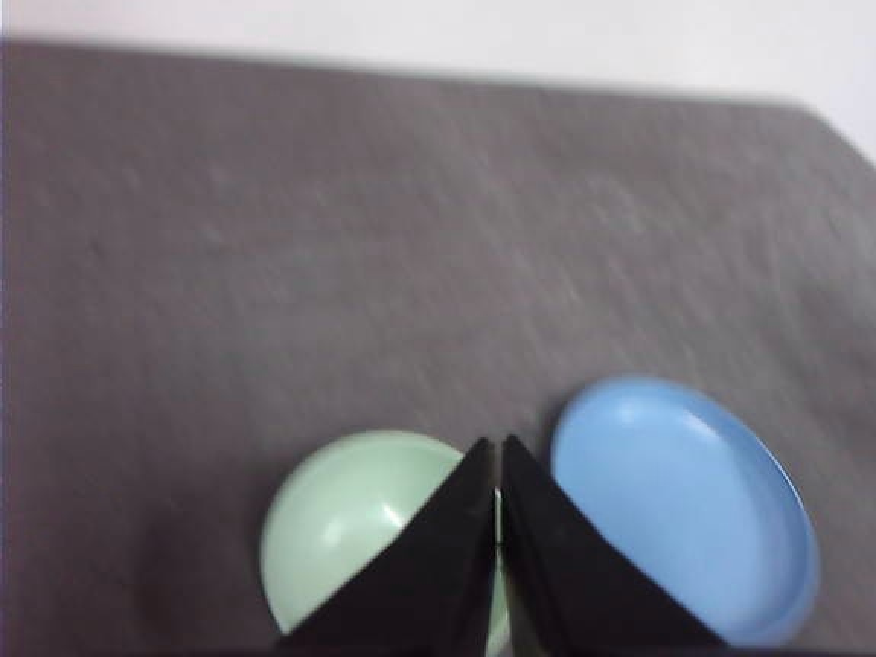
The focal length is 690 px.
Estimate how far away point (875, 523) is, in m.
0.56
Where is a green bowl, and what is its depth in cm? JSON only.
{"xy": [354, 528], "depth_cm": 40.5}
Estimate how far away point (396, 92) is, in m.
0.77
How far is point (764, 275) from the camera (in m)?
0.76
